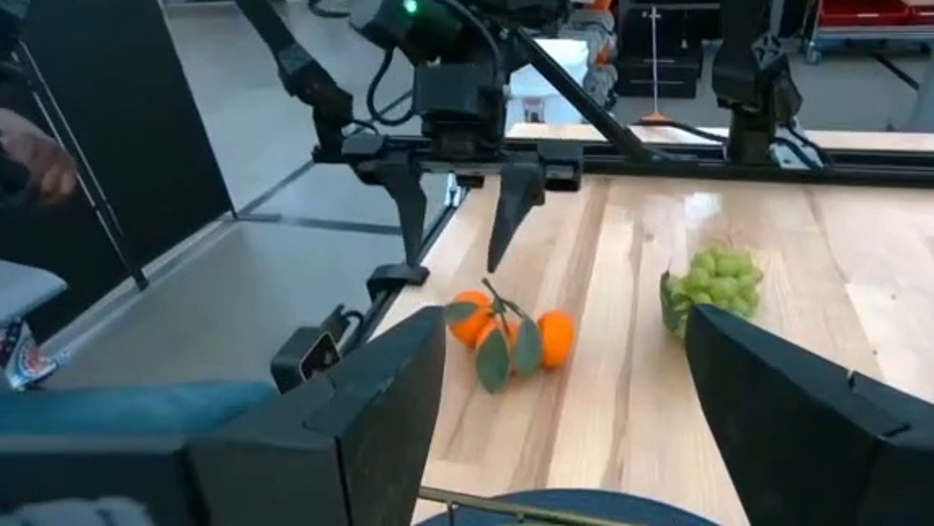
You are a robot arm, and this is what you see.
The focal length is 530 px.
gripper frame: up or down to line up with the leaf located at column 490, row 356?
Down.

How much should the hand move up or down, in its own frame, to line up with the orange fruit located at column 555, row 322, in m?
0.156 metres down.

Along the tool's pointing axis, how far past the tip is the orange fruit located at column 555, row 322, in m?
0.271 metres.

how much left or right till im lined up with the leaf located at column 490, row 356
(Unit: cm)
2.9 centimetres left.

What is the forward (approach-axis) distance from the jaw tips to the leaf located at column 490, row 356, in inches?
9.8 inches.

